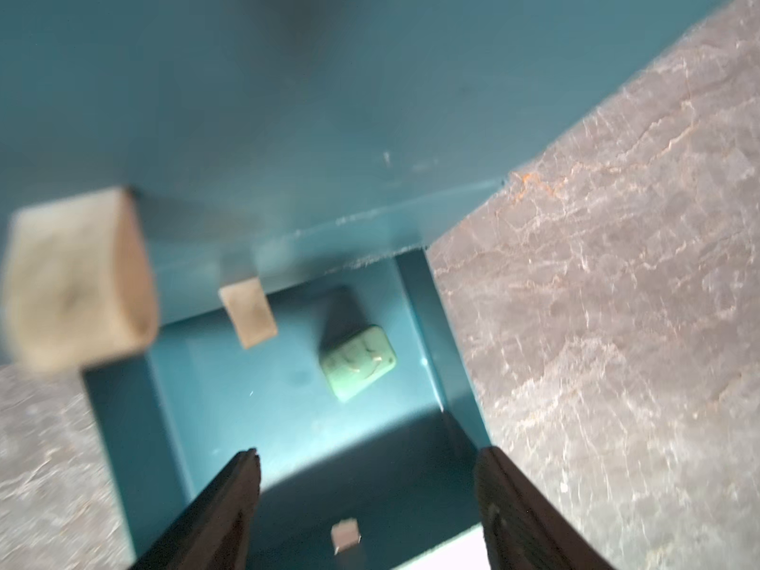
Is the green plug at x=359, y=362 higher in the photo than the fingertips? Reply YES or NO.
YES.
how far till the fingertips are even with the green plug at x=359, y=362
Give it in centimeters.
About 7.9 centimeters.
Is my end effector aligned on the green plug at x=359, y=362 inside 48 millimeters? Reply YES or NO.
YES.
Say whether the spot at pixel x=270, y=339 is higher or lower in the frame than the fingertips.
Higher.
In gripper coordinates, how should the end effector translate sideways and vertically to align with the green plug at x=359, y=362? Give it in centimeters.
Left: 0.5 centimeters, down: 3.1 centimeters.
